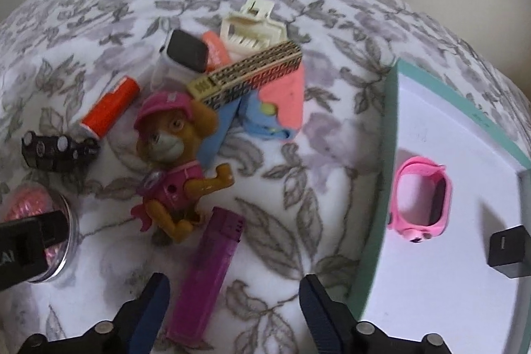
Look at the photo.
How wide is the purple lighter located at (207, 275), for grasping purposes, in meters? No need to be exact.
0.02 meters
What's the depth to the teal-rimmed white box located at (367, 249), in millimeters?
132 millimeters
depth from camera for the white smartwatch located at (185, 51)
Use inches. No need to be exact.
6 inches
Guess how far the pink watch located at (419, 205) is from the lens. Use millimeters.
147 millimeters
